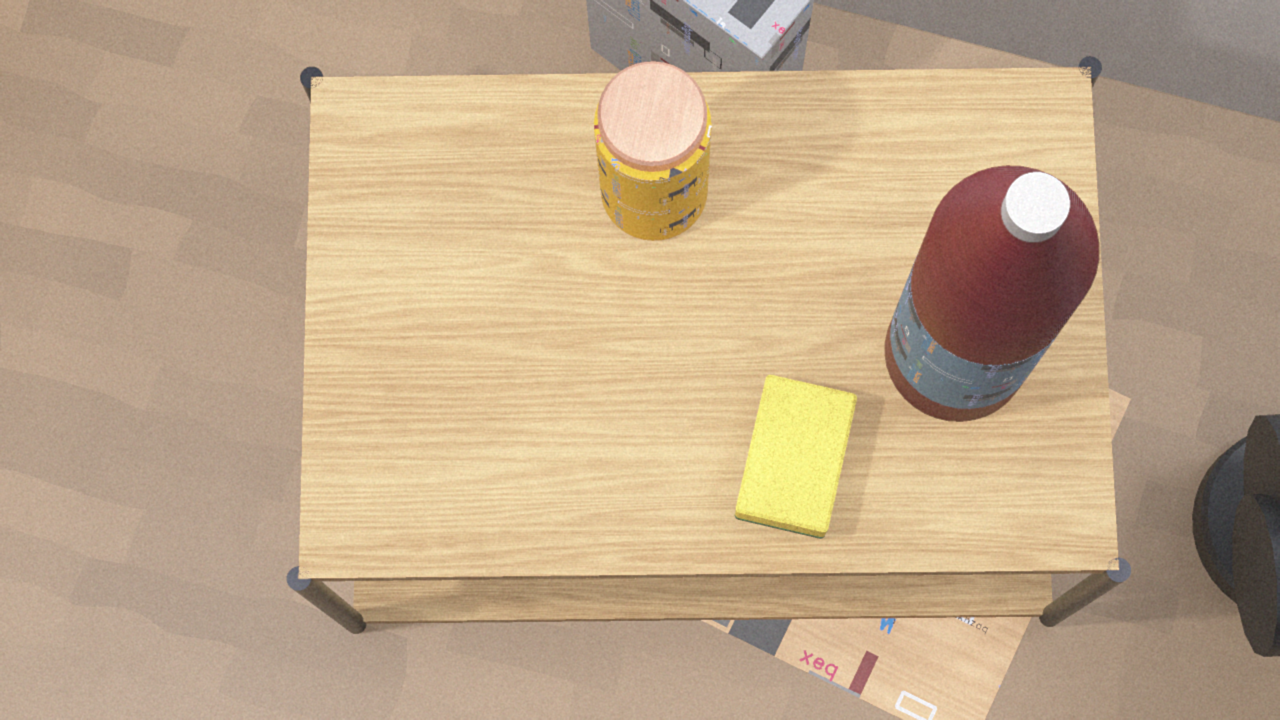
(1) Which is nearer to the camera, would you say: the bottle at (989, 291) or the sponge at (795, 456)? Reply in plain English.
Solution: The closer one is the bottle.
(2) Distance of the jar at (653, 150) from camera < 2 m? (Y/N)
Solution: Y
(3) Could you estimate how far pixel (1094, 686) is from the camera? Reply in plain English.
Solution: 1.57 m, roughly.
(4) Is it the case that pixel (659, 66) is closer to the camera than pixel (1005, 603)? (Y/N)
Solution: Y
(5) depth of pixel (876, 55)
Reply in plain English.
Solution: I'd estimate 1.67 m.
